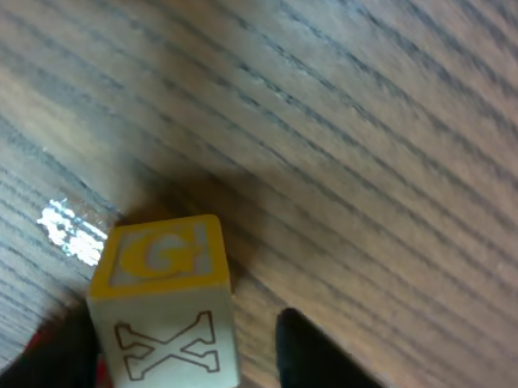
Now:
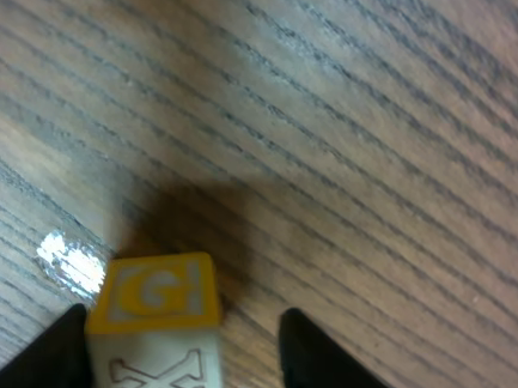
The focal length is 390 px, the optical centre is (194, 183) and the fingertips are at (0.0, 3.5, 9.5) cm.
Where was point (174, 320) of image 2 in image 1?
[181, 282]
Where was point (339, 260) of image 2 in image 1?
[359, 226]
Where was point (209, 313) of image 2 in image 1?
[219, 274]
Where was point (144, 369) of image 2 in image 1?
[152, 334]
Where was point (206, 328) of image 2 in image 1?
[216, 290]
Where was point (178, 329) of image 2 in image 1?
[187, 291]
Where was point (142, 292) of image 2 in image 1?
[147, 255]
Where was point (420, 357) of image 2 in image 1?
[439, 326]
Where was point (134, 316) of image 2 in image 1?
[139, 279]
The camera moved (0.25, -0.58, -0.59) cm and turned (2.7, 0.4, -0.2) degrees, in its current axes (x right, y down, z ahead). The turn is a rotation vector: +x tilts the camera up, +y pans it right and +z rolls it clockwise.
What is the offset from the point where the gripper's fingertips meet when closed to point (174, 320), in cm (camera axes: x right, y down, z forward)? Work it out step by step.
Same point in image 1: (181, 282)
Lens distortion: small
Without the rotation = (181, 282) rotated by (-2.7, -0.4, 0.2) degrees = (178, 302)
Disparity in y = 302 - 320 = -18 px
Pixels from centre = 302 - 183 = 119 px
Depth = (focal length · move down - pixels from centre · move ahead) / disparity = (390 · (-0.58) - 119 · (-0.59)) / (-18) = (-226.2 - (-70.21)) / (-18) = -155.99 / (-18) = 8.7 cm
Right of the camera = (x - centre x) · depth / focal length = (174 - 194) · 8.7 / 390 = -0.4 cm
Down from the camera = (y - centre y) · depth / focal length = (320 - 183) · 8.7 / 390 = 3.1 cm
Offset = (right, down, depth) - fingertips = (-0.4, 3.1, 8.7) - (0.0, 3.5, 9.5) = (-0.4, -0.4, -0.8) cm
Between the fingers? yes
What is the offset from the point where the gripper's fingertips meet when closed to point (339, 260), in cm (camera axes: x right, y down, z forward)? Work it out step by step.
Same point in image 1: (359, 226)
Lens distortion: small
Without the rotation = (359, 226) rotated by (-2.7, -0.4, 0.2) degrees = (357, 245)
Disparity in x = 357 - 339 = 18 px
Pixels from centre = 357 - 194 = 163 px
Depth = (focal length · move right - pixels from centre · move ahead) / disparity = (390 · 0.25 - 163 · (-0.59)) / 18 = (97.5 - (-96.17)) / 18 = 193.67 / 18 = 10.8 cm
Right of the camera = (x - centre x) · depth / focal length = (339 - 194) · 10.8 / 390 = 4.0 cm
Down from the camera = (y - centre y) · depth / focal length = (260 - 183) · 10.8 / 390 = 2.1 cm
Offset = (right, down, depth) - fingertips = (4.0, 2.1, 10.8) - (0.0, 3.5, 9.5) = (4.0, -1.4, 1.3) cm
Between the fingers? no
